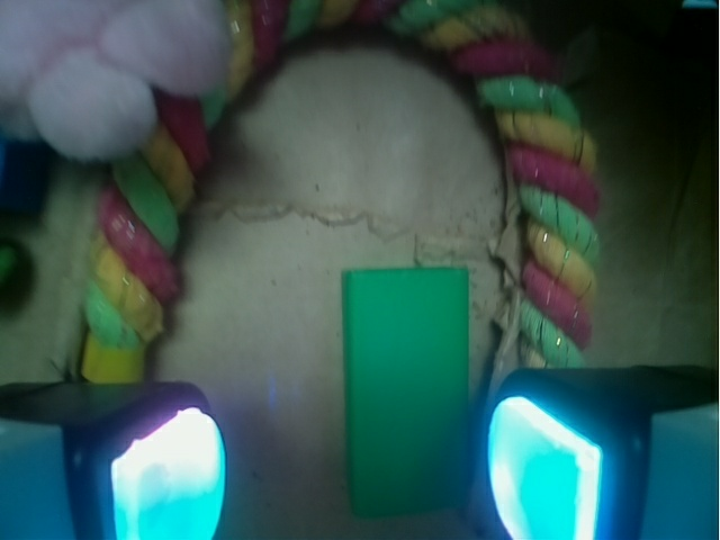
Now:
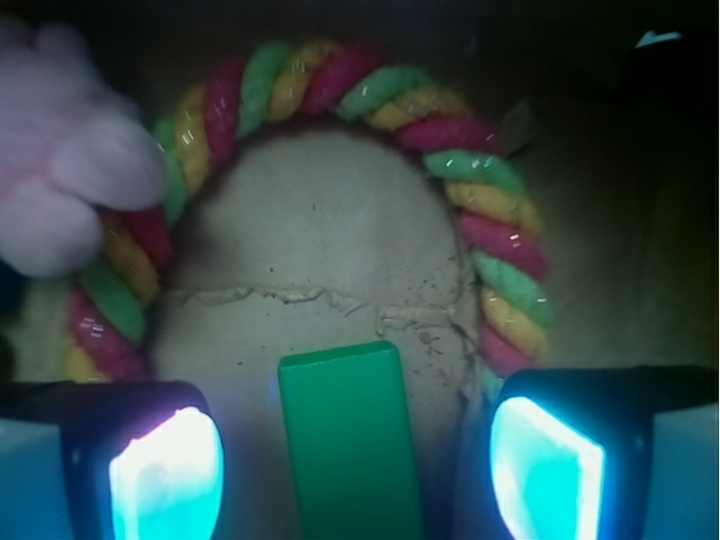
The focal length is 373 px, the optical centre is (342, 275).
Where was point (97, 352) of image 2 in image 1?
[129, 253]
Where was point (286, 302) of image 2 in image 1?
[325, 223]
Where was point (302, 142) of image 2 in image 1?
[349, 55]
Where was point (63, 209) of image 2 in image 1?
[116, 84]
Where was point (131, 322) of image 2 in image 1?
[166, 229]
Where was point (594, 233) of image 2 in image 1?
[636, 178]
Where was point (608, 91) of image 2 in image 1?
[659, 39]
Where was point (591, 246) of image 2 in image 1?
[631, 191]
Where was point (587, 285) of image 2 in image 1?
[625, 229]
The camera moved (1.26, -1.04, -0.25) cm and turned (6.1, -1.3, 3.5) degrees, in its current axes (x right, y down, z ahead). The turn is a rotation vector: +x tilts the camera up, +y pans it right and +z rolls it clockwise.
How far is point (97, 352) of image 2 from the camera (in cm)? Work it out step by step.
Same point in image 1: (129, 253)
Lens distortion: too large to triangulate
Depth ≈ 8.4 cm
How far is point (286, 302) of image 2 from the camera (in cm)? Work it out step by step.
Same point in image 1: (325, 223)
Lens distortion: small
Without the rotation = (325, 223) rotated by (-6.1, 1.3, -3.5) degrees = (332, 264)
Shift in x = 332 − 286 = 46 px
Pixels from centre = 332 − 342 = -10 px
Depth = (focal length × move right − pixels from centre × move ahead) / shift = (373 × 1.26 − (-10) × (-0.25)) / 46 = (469.98 − 2.5) / 46 = 467.48 / 46 = 10.2 cm
